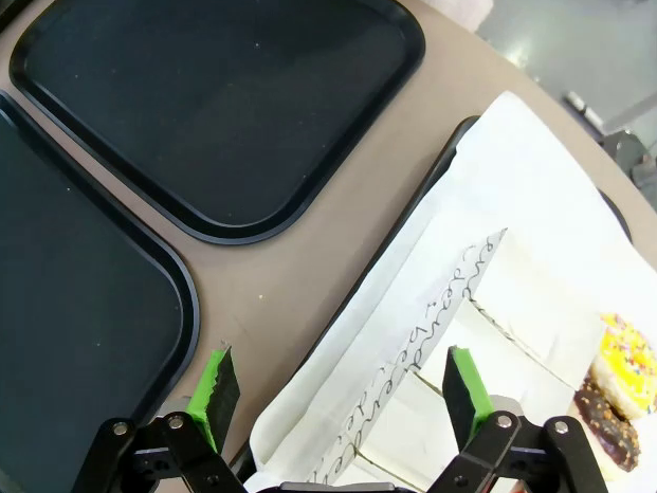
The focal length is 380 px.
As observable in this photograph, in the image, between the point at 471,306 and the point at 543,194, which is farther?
the point at 543,194

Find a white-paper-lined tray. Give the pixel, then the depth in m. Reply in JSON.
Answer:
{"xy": [497, 181], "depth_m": 0.257}

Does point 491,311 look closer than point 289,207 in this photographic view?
Yes

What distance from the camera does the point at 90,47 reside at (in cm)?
25.9

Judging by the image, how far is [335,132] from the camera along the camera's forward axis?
26.9 centimetres

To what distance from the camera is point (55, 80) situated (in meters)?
0.25

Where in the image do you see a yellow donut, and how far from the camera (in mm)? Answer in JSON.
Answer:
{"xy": [632, 363], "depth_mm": 206}

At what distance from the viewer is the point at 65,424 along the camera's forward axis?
0.21 meters

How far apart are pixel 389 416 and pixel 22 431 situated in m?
0.27

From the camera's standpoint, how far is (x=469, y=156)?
0.831 ft

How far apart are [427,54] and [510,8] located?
1339 mm

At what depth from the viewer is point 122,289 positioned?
234mm

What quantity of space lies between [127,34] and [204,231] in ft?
0.65

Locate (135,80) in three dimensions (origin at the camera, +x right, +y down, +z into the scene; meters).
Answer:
(-0.153, -0.132, 0.259)

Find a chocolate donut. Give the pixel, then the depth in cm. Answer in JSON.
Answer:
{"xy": [609, 418], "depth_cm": 19.2}

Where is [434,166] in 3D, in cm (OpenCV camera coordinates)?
(7.6, -5.8, 26.6)

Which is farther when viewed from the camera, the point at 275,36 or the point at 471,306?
the point at 275,36

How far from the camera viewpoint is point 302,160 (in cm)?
26.2

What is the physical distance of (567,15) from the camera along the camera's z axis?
1241mm

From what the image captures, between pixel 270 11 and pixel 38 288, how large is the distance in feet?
0.95
